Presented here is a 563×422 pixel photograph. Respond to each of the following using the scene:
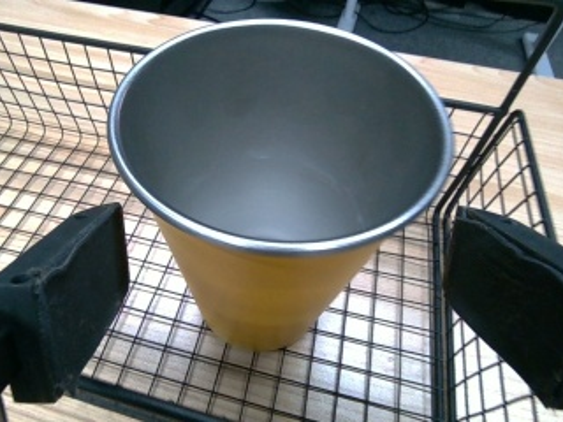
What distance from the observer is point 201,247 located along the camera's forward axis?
3.26 inches

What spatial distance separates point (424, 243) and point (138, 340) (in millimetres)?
157

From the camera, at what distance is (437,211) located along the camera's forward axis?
0.226m

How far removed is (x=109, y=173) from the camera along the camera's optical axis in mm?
227

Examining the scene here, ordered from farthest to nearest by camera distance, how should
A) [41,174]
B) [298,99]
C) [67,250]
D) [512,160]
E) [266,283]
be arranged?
[512,160], [41,174], [298,99], [266,283], [67,250]

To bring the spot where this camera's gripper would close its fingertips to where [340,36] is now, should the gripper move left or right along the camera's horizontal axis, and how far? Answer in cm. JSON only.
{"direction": "right", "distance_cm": 1.8}

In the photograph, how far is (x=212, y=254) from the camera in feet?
0.276

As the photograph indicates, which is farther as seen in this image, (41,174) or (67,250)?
(41,174)

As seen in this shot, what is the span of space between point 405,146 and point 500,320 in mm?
57

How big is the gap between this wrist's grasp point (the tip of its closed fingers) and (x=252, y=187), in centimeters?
5.2

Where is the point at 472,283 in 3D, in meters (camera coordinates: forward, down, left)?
(0.083, 0.015, -0.040)

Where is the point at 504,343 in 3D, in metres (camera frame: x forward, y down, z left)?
(0.077, 0.026, -0.043)

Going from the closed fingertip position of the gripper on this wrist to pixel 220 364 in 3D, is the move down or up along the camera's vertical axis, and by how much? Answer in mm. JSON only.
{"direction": "down", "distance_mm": 62}

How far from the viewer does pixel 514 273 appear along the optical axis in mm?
73

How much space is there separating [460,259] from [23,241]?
8.18 inches

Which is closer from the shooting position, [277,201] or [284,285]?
[284,285]

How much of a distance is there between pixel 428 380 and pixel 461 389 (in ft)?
0.047

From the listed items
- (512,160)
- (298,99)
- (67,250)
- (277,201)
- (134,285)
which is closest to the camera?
(67,250)

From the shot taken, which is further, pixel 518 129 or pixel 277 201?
pixel 518 129

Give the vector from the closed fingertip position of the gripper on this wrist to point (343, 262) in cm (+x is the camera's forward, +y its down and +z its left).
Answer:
(-2.4, 0.5, -1.4)

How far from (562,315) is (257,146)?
4.46 inches

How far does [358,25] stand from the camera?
1.612 meters

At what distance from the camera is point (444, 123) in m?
0.101

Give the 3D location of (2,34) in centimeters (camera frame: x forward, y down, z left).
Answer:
(31.7, -15.6, 24.6)

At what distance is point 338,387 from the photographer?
16.7 centimetres

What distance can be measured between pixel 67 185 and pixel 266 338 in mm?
155

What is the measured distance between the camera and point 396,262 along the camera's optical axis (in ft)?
0.679
